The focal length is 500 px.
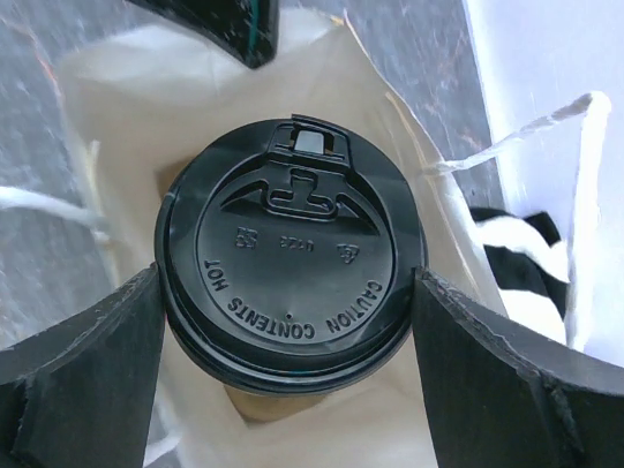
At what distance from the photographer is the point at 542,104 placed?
25.88 inches

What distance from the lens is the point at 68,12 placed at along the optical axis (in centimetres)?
41.4

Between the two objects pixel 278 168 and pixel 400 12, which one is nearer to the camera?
pixel 278 168

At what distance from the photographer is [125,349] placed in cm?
10.7

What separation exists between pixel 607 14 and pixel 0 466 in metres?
0.711

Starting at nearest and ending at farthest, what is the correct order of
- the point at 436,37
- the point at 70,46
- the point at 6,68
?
the point at 6,68, the point at 70,46, the point at 436,37

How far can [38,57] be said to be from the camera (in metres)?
0.395

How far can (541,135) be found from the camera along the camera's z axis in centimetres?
66.1

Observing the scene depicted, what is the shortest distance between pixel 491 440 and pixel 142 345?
79 mm

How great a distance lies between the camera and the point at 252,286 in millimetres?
138

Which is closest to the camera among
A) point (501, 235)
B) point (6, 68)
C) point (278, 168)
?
point (278, 168)

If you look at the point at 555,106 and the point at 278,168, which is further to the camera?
the point at 555,106

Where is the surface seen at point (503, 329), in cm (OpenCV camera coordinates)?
(3.7, 1.8, 9.8)

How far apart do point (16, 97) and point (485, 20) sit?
0.621 meters

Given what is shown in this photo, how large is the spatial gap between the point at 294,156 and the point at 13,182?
0.309 metres

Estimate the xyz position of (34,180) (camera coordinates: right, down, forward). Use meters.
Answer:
(-0.216, -0.042, 0.377)

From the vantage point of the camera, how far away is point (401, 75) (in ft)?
2.032

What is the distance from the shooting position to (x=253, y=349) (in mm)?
131

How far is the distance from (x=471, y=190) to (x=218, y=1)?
53.5 cm

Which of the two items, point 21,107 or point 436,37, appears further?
point 436,37

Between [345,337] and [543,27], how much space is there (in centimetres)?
66.1

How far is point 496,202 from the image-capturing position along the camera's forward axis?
2.196 ft

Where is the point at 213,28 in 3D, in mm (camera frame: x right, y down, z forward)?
(-35, -74, 176)
